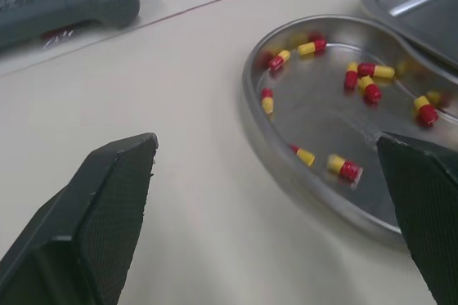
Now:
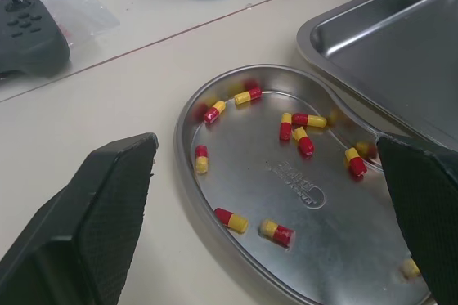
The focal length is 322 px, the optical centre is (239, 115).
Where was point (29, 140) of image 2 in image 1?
[105, 80]
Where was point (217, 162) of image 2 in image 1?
[282, 104]
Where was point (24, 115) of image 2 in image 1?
[100, 60]
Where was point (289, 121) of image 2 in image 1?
[355, 70]
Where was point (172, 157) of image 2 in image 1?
[239, 98]
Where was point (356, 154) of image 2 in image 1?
[427, 102]
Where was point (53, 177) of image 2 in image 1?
[129, 111]
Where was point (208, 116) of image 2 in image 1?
[273, 64]
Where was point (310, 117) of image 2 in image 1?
[377, 67]
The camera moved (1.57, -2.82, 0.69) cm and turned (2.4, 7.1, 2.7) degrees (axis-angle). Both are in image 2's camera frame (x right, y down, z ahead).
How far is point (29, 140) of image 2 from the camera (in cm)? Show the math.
In image 1: (105, 80)
Lens distortion: small
Without the rotation = (105, 80) rotated by (-2.4, -7.1, -2.7) degrees = (55, 100)
Shift in y = 100 − 140 = -40 px
Pixels from centre = 100 − 115 = -15 px
Depth = (focal length × move down − pixels from centre × move ahead) ÷ shift = (322 × (-2.82) − (-15) × 0.69) ÷ (-40) = (-908.04 − (-10.35)) ÷ (-40) = -897.69 ÷ (-40) = 22.4 cm
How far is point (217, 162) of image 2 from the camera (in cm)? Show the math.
In image 1: (282, 104)
Lens distortion: small
Without the rotation = (282, 104) rotated by (-2.4, -7.1, -2.7) degrees = (242, 116)
Shift in y = 116 − 162 = -46 px
Pixels from centre = 116 − 115 = 1 px
Depth = (focal length × move down − pixels from centre × move ahead) ÷ shift = (322 × (-2.82) − 1 × 0.69) ÷ (-46) = (-908.04 − 0.69) ÷ (-46) = -908.73 ÷ (-46) = 19.8 cm
